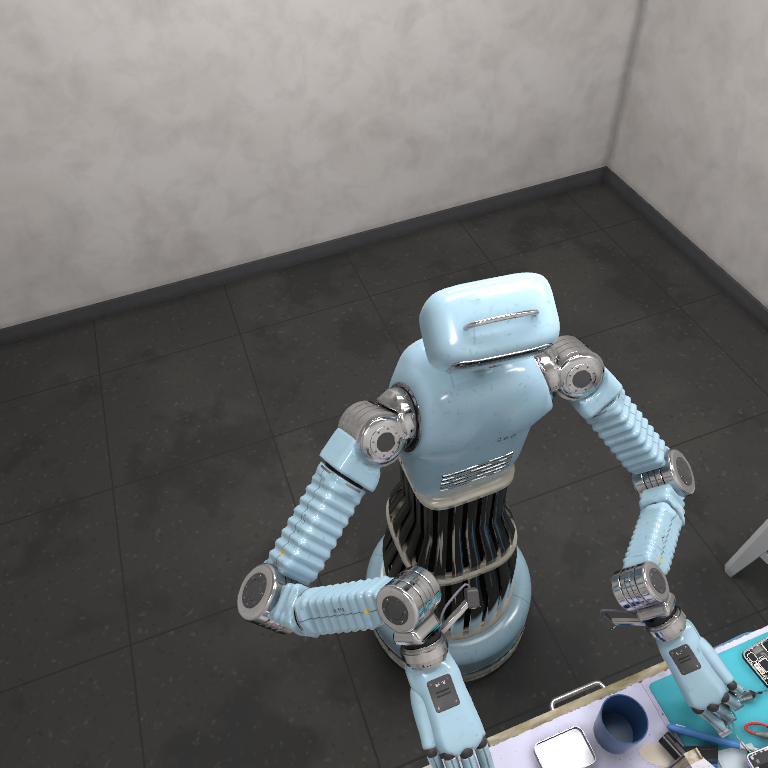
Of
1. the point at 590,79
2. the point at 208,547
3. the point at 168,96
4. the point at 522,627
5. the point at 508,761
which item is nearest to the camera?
the point at 508,761

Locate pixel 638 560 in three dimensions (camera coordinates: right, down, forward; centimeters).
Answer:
(42.5, 29.5, 111.9)

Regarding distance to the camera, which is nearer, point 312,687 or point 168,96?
point 312,687

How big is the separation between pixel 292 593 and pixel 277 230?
2.29m

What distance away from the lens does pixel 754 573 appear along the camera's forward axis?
208.3cm

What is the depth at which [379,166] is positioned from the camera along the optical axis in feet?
9.82

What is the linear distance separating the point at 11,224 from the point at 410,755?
236.0 centimetres

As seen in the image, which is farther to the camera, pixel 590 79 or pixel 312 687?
pixel 590 79

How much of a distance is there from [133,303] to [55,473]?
2.933 ft

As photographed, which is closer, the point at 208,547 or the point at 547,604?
the point at 547,604

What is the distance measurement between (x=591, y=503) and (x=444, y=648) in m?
1.52

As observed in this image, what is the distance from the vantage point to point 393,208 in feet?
10.45

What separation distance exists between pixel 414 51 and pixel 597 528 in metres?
1.96

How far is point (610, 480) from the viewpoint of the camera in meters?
2.33

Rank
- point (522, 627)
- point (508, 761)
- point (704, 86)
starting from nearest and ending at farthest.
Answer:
point (508, 761) < point (522, 627) < point (704, 86)

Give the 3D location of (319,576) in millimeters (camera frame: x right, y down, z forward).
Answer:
(-208, 620, 2157)

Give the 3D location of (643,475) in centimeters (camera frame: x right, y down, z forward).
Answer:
(50.1, 17.7, 129.4)

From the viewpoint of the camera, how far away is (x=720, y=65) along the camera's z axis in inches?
101.65

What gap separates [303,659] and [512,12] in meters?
2.54

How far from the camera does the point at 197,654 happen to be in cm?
201.6

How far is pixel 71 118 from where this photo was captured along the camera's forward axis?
2408 mm

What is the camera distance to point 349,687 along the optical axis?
1.93m

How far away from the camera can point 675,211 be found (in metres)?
3.07
